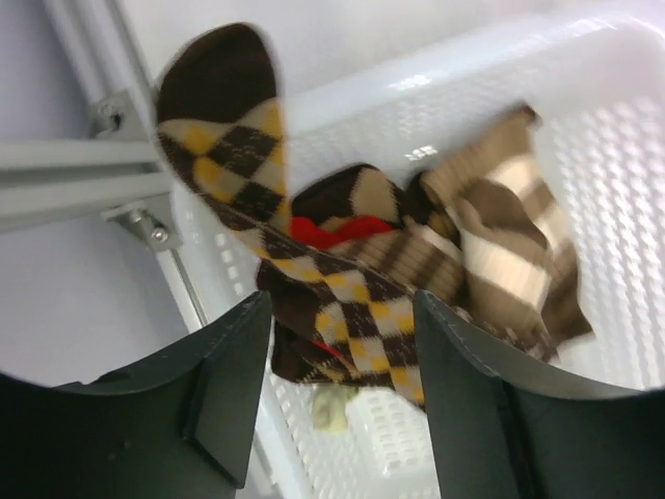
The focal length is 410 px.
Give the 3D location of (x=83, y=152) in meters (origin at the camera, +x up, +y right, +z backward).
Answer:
(0.056, -0.145, -0.229)

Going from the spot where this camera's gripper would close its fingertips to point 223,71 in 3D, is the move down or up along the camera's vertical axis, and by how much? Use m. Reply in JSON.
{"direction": "up", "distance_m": 0.096}

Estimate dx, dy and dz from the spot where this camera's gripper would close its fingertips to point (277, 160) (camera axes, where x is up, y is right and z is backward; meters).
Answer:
(0.064, -0.031, -0.053)

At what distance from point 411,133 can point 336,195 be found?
67mm

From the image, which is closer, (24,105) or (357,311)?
(357,311)

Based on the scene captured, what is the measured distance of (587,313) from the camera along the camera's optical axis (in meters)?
0.299

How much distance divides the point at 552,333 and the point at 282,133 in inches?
9.14

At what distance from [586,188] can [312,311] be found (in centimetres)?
19.0

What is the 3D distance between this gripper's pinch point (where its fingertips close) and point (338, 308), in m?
0.086

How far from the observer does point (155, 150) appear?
296 mm

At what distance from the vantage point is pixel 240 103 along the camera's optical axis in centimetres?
18.3

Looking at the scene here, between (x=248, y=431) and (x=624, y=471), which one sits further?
(x=248, y=431)

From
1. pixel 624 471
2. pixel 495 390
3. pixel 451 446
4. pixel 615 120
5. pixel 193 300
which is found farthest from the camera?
pixel 193 300

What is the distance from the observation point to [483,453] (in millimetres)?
75

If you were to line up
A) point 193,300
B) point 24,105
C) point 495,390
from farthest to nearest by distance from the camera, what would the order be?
point 193,300 → point 24,105 → point 495,390

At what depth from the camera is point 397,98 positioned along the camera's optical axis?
204 millimetres

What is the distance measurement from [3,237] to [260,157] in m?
0.152

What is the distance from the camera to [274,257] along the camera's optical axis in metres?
0.207

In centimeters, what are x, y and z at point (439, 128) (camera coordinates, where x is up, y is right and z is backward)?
(8.0, 6.7, -26.7)

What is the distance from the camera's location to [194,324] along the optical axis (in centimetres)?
34.1

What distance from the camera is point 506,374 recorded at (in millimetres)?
75

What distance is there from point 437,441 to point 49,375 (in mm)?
220

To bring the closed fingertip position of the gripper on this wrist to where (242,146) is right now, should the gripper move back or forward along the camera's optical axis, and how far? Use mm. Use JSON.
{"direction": "forward", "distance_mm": 44}

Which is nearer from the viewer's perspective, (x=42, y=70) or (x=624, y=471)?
(x=624, y=471)

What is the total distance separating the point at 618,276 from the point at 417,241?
0.129m

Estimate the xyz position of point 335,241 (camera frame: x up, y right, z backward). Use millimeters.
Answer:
(6, -2, -289)

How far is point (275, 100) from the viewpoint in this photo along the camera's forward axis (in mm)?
188
